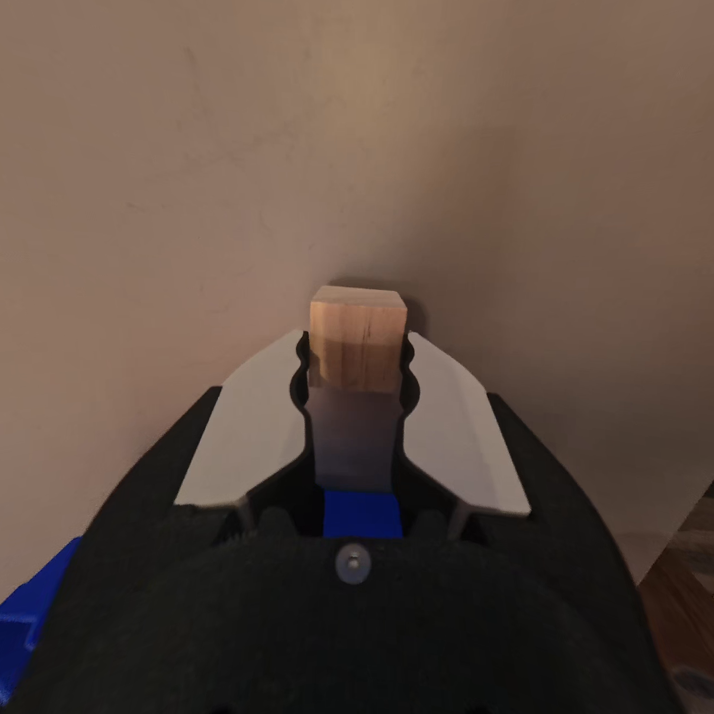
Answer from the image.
**Distance of the pale wooden cube at <358, 342> from the lens? Report lengths in centimetres. Just the number.**
12.4

**the point at <118, 110> or the point at <660, 415> nearer to camera**
point at <118, 110>

**What depth would a depth sensor at the camera report for the point at <241, 531>? Report lengths in centimetres. Just the number.**
6.4

